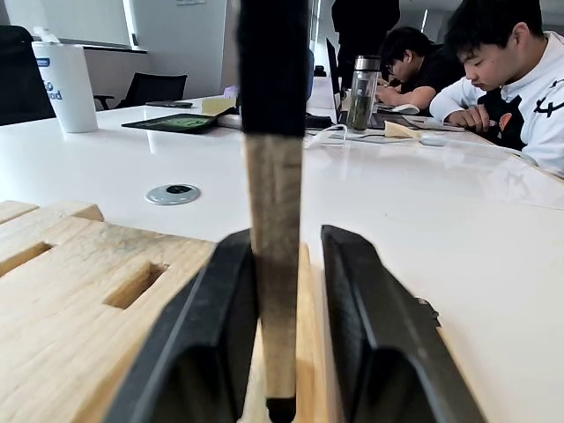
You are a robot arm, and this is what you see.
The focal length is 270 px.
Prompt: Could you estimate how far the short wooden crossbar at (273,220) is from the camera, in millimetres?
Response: 66

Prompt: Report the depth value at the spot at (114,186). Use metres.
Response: 0.33

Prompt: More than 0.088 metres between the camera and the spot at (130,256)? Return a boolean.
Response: True

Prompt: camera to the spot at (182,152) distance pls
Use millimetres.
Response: 478

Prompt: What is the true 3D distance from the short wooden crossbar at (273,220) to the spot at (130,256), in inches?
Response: 6

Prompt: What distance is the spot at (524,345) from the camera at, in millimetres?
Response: 153

